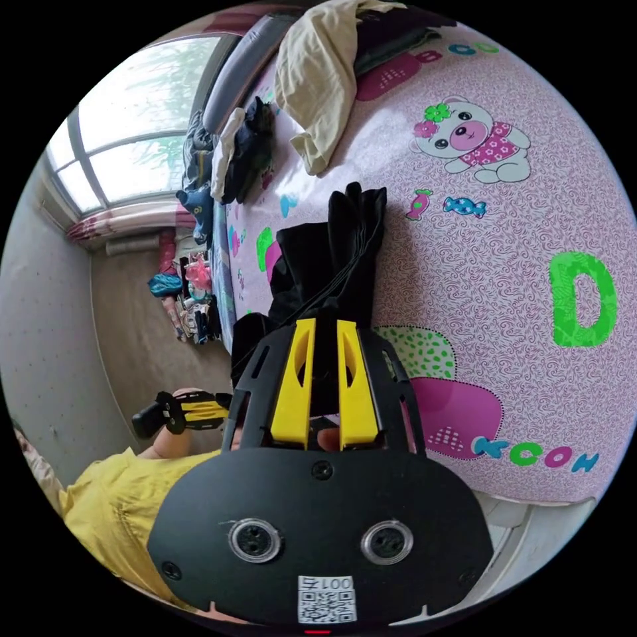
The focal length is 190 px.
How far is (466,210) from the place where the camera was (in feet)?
0.460

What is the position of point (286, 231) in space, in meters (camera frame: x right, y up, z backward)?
(-0.055, 0.149, -0.277)

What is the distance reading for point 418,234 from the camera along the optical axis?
0.634ft

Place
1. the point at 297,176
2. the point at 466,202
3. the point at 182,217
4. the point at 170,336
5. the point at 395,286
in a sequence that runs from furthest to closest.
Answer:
the point at 170,336 > the point at 182,217 > the point at 297,176 > the point at 395,286 > the point at 466,202

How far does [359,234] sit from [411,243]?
0.219 ft

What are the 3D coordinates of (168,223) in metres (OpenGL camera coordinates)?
(-2.207, 1.466, -1.953)

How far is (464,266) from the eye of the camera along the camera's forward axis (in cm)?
16.0

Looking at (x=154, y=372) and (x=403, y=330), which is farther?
(x=154, y=372)

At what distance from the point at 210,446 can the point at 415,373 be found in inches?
189.36

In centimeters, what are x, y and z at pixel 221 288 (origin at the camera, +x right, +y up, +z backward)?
(-67.2, 24.2, -115.4)

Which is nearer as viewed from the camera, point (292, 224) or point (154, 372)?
point (292, 224)

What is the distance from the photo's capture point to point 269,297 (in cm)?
59.0

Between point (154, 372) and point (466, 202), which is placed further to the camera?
point (154, 372)

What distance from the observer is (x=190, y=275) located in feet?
5.581

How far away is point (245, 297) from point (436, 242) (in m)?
0.835

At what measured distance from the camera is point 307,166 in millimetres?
293

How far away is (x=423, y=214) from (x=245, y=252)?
0.737 m

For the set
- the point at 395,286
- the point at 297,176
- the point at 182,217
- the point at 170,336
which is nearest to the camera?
the point at 395,286

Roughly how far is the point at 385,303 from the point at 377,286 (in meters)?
0.027

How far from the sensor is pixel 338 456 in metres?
0.048

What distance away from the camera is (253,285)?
719 mm

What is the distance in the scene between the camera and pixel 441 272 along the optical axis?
182 mm

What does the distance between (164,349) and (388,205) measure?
389.9 centimetres
